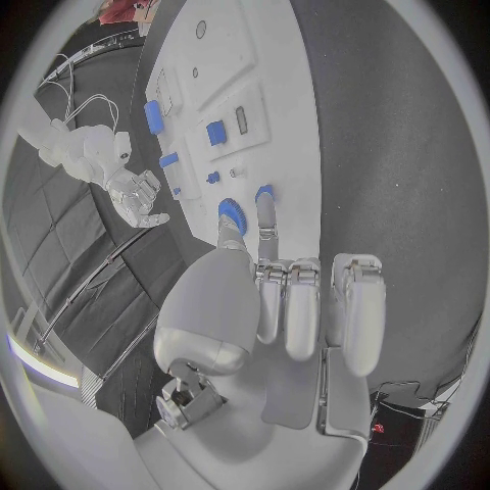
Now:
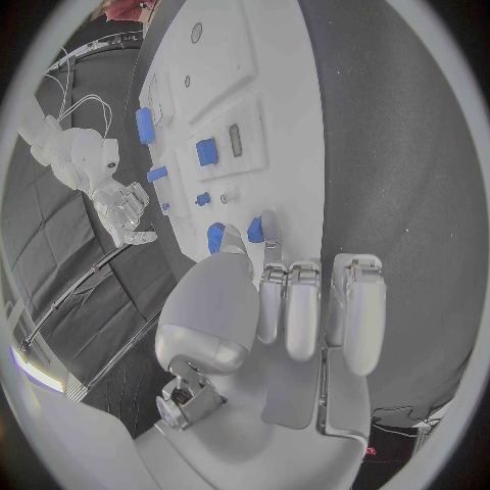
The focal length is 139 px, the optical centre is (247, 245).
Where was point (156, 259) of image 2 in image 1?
[167, 248]
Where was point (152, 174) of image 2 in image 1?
[163, 160]
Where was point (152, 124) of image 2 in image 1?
[161, 115]
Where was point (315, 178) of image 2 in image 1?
[311, 145]
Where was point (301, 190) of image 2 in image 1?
[300, 157]
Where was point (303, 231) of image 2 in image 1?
[304, 194]
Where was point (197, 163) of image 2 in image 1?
[208, 144]
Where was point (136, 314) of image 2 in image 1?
[149, 303]
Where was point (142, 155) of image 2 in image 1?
[150, 147]
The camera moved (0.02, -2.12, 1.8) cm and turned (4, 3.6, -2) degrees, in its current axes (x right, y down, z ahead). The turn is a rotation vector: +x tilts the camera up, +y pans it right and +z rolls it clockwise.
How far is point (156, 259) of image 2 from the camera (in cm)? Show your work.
In image 1: (167, 248)
Lens distortion: too large to triangulate
Depth ≈ 86.2 cm
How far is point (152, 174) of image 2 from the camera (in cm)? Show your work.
In image 1: (163, 160)
Lens distortion: too large to triangulate
Depth ≈ 21.0 cm
